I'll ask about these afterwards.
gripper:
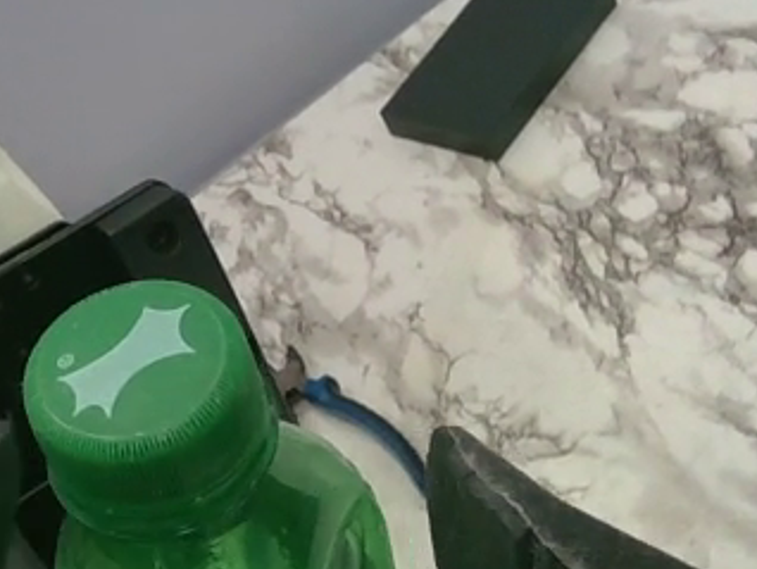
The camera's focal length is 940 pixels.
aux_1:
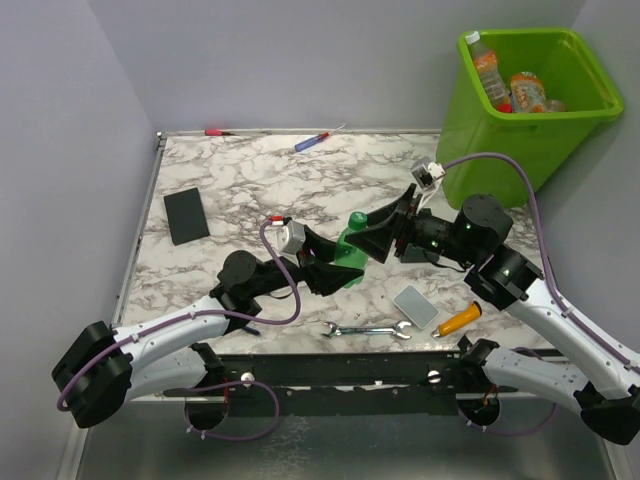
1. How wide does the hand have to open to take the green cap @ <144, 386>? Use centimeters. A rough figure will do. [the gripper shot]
3 cm
